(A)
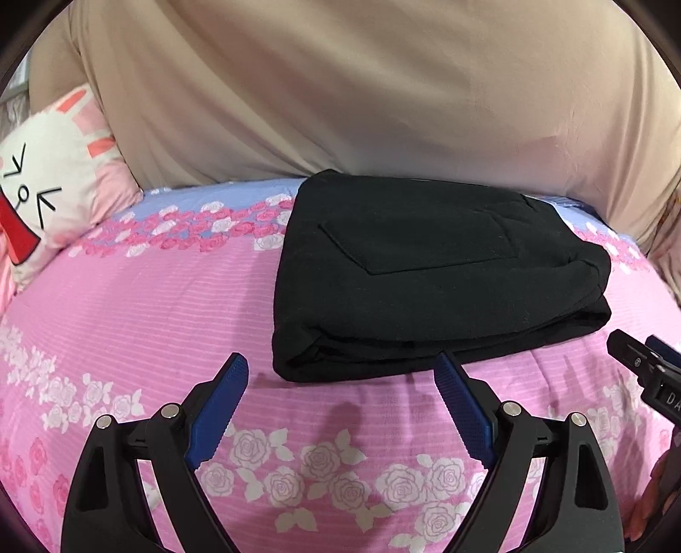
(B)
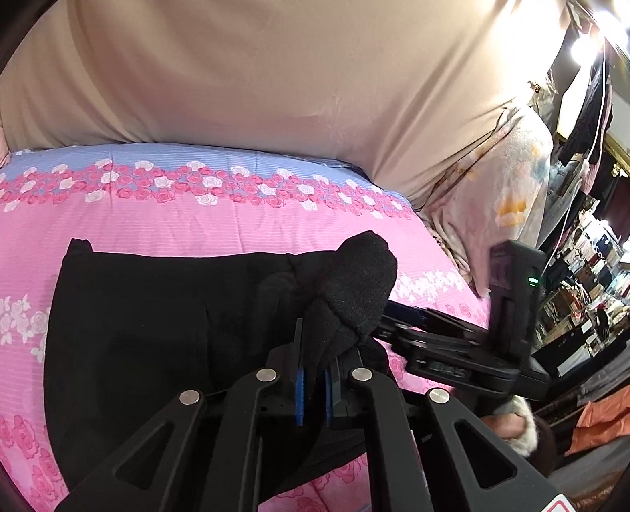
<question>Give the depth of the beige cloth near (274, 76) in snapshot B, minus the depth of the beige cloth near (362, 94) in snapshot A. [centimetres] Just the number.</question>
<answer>8.0</answer>
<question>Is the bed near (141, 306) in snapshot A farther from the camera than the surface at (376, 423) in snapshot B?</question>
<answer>Yes.</answer>
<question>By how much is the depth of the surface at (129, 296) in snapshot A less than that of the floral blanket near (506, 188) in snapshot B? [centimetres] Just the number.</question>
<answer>31.6</answer>
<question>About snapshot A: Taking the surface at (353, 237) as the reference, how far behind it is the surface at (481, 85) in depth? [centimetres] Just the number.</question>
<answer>4.9</answer>
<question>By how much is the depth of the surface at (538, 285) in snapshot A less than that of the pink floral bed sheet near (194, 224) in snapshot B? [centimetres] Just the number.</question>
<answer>18.4</answer>
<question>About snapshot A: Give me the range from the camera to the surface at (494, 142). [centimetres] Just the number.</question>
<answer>29.7</answer>
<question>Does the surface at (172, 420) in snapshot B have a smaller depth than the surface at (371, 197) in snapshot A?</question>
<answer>Yes.</answer>
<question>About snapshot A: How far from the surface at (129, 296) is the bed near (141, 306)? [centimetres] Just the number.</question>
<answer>3.1</answer>
